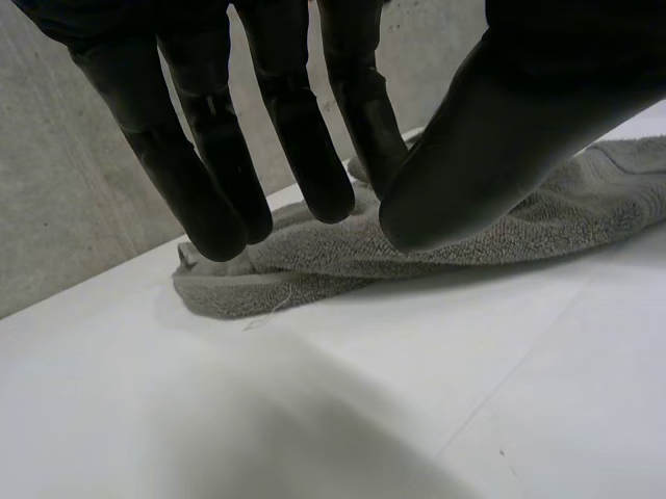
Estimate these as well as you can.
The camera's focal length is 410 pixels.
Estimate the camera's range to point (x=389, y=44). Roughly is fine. It's 84cm away.
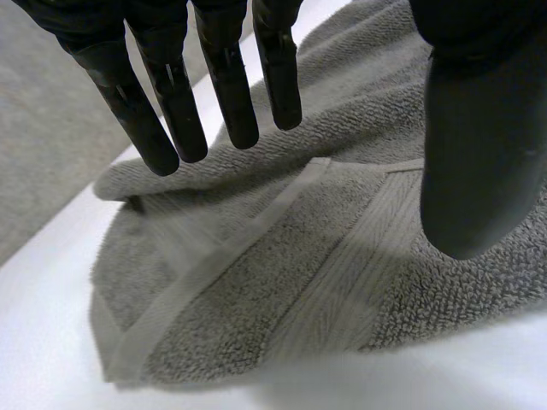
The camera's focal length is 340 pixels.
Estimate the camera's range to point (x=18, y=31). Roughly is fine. It's 46cm away.
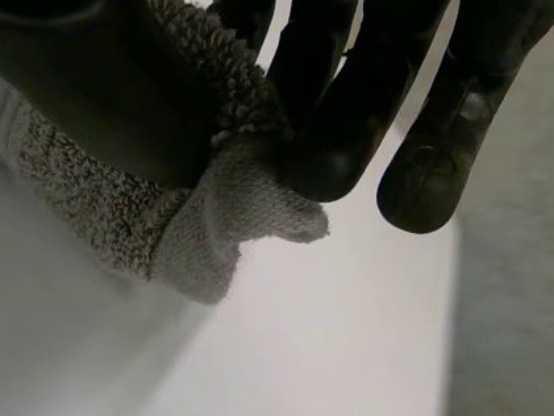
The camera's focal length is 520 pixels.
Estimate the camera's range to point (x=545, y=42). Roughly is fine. It's 60cm away.
